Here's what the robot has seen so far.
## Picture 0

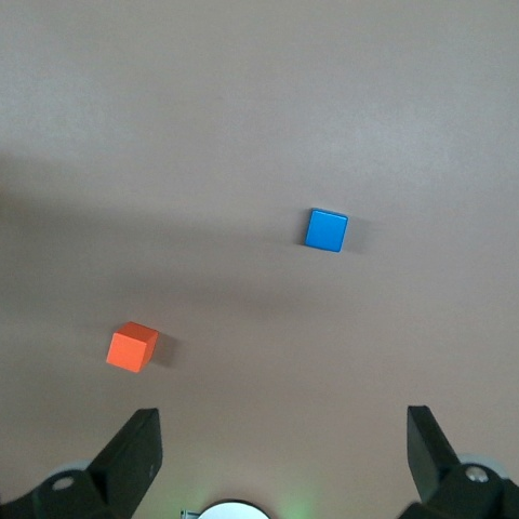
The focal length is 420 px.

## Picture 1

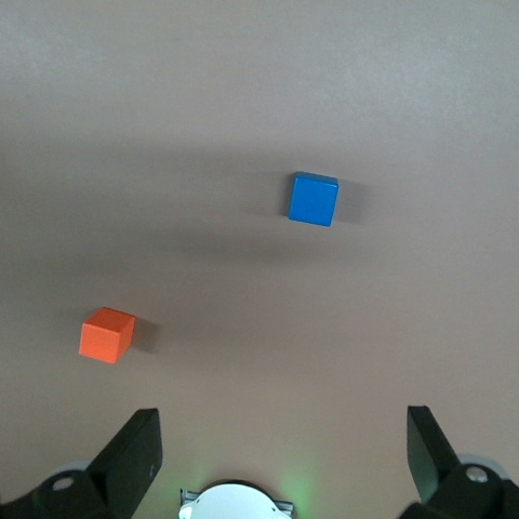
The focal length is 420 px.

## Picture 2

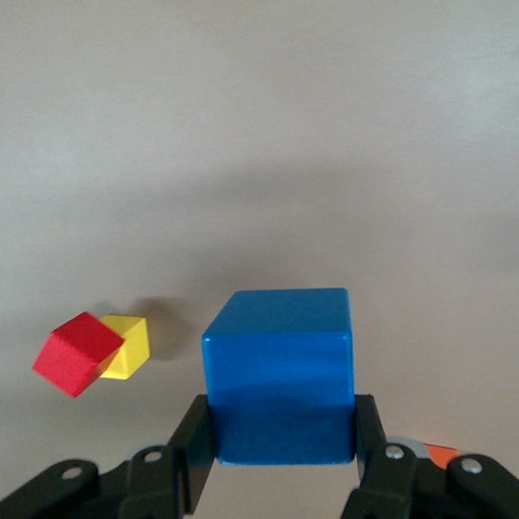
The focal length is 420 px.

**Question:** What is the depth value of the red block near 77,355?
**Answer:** Approx. 37.4 centimetres.

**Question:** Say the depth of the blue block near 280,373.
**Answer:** Approx. 14.6 centimetres.

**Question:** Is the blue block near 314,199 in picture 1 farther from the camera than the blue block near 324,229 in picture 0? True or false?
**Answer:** False.

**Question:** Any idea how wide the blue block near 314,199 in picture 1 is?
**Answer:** Approx. 5.1 centimetres.

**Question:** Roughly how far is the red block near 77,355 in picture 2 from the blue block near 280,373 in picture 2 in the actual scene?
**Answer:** Approx. 30.7 centimetres.

